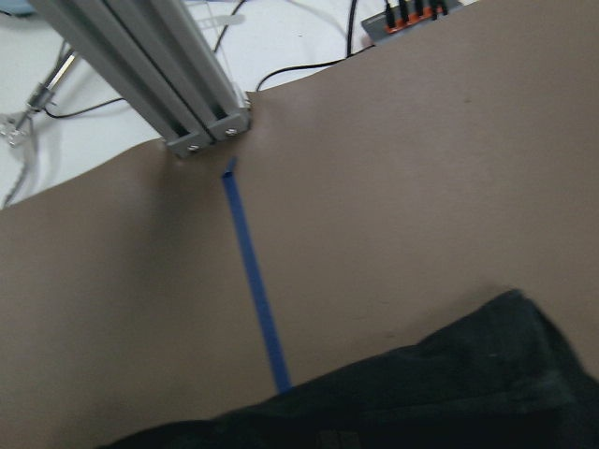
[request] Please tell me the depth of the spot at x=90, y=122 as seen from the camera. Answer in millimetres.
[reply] Around 532 millimetres
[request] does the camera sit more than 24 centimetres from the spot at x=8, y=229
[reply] Yes
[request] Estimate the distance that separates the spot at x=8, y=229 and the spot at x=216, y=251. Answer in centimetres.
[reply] Around 19.2 centimetres
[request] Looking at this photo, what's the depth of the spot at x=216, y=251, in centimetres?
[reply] Around 32.0 centimetres
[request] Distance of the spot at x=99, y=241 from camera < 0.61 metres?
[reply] Yes
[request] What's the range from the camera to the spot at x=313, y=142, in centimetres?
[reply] Around 33.4 centimetres
